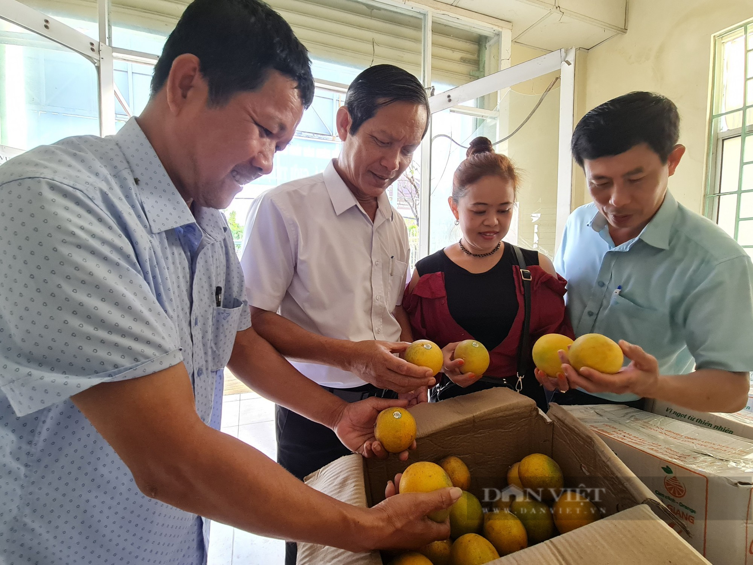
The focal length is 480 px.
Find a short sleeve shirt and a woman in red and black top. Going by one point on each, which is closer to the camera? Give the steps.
Short sleeve shirt: pixel (326, 263), depth ≈ 102.6 cm
Woman in red and black top: pixel (484, 281), depth ≈ 115.7 cm
Compare the depths: 102.6 < 115.7
Answer: short sleeve shirt
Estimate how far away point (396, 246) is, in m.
1.142
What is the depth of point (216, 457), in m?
0.550
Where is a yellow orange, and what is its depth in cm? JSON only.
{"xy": [426, 483], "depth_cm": 68.4}
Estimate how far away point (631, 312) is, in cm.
98.0
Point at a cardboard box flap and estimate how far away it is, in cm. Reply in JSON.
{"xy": [470, 437], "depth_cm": 79.8}
